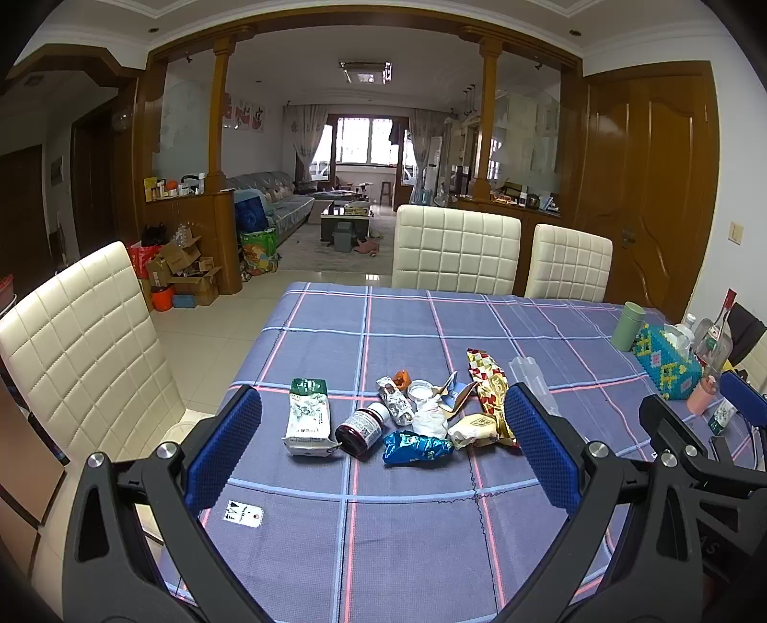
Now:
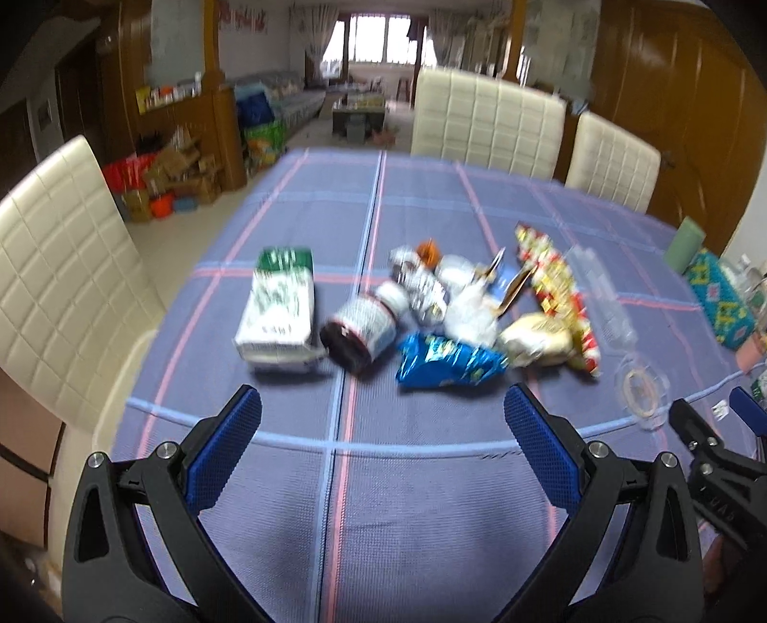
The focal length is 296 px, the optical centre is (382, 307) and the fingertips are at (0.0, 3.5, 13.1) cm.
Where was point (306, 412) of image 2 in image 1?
[327, 479]
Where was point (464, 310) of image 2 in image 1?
[424, 417]
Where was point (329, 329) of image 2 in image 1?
[341, 430]
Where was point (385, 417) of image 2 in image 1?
[377, 480]
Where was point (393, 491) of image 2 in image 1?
[384, 522]
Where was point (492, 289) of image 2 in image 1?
[447, 399]
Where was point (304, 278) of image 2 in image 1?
[323, 399]
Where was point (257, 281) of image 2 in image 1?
[292, 401]
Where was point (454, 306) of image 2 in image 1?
[418, 414]
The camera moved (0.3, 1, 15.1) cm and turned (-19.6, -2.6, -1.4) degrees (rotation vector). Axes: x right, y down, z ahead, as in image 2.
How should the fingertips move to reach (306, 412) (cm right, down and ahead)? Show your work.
Match in image 1: (327, 479)
Lens distortion: too large to triangulate
Estimated depth ≈ 20.0 cm
Right of the camera ≈ -5.5 cm
Down from the camera ≈ 7.6 cm
Offset = (right, down, depth) - fingertips = (-5.5, 7.6, 20.0) - (0.0, 3.5, 13.1) = (-5.5, 4.1, 6.9) cm
If I closed now, would that point be between the fingertips? no
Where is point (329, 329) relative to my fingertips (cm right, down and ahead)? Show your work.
Match in image 1: (341, 430)
Lens distortion: too large to triangulate
Estimated depth ≈ 20.3 cm
Right of the camera = (x - centre x) × depth / focal length = (329 - 382) × 20.3 / 296 = -3.6 cm
Down from the camera = (y - centre y) × depth / focal length = (329 - 307) × 20.3 / 296 = 1.5 cm
Offset = (right, down, depth) - fingertips = (-3.6, 1.5, 20.3) - (0.0, 3.5, 13.1) = (-3.6, -2.0, 7.2) cm
If I closed now, would that point be between the fingertips? no
